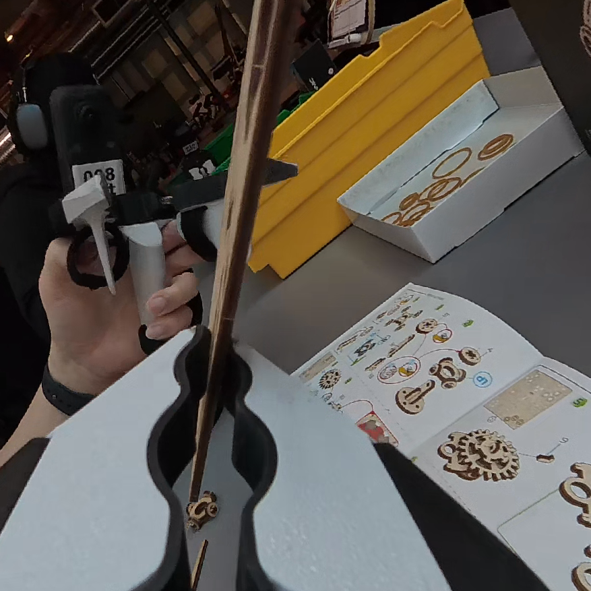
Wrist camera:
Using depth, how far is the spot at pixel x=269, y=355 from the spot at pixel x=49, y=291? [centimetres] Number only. 18.7
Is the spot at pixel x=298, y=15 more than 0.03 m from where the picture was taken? yes
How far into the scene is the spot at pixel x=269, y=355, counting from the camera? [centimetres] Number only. 46.5
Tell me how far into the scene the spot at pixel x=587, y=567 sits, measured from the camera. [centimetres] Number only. 17.7
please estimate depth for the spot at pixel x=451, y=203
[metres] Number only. 0.399
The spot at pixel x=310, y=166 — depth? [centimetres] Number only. 55.8
